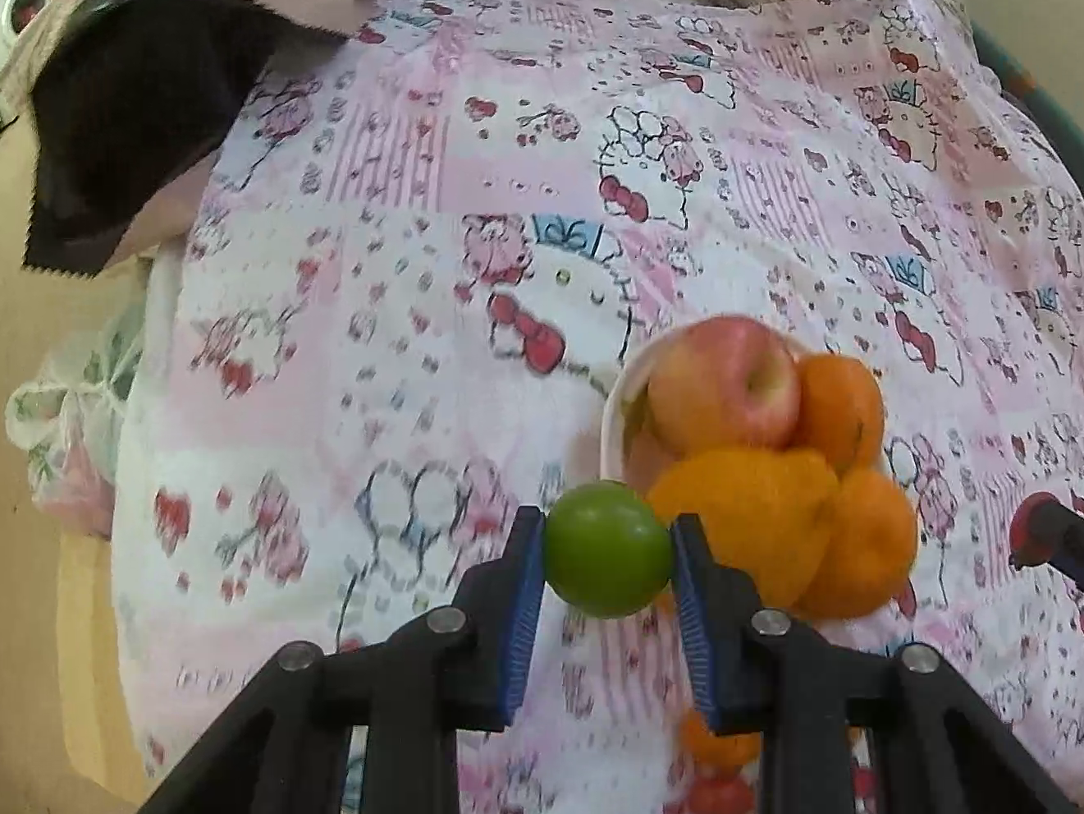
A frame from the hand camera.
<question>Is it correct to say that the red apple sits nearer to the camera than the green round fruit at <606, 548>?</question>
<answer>no</answer>
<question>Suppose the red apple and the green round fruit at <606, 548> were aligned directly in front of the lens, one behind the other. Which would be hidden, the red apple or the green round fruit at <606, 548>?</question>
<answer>the red apple</answer>
